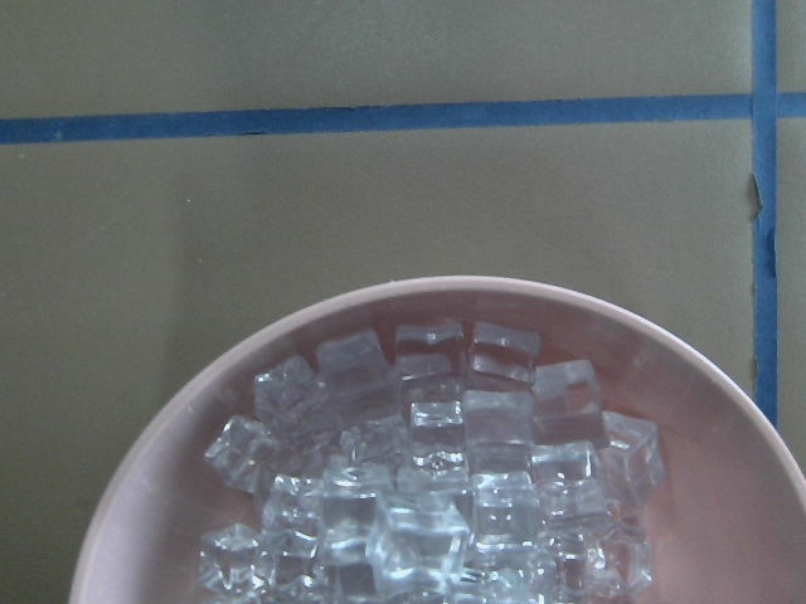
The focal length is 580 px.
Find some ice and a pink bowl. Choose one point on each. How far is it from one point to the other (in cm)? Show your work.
Ice: at (426, 560), depth ≈ 19.0 cm
Pink bowl: at (726, 516), depth ≈ 18.4 cm
Offset in the image plane ≈ 9.6 cm
Depth offset = 19.0 - 18.4 = 0.6 cm
Distance = √(offset in the image plane² + depth offset²) = √(9.6² + 0.6²) = 9.6 cm
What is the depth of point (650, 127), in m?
0.24
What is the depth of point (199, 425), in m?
0.17
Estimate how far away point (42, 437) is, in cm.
24.3
